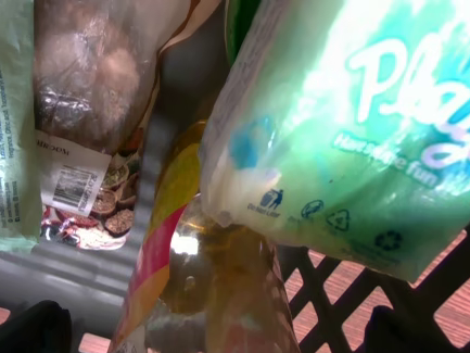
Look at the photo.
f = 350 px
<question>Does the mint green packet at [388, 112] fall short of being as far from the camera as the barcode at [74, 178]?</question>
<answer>yes</answer>
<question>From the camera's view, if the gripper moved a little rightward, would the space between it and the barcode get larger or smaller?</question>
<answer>larger</answer>
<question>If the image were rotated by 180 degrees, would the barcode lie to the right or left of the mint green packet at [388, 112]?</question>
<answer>right</answer>
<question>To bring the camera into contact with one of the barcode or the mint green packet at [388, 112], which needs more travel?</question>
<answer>the barcode</answer>
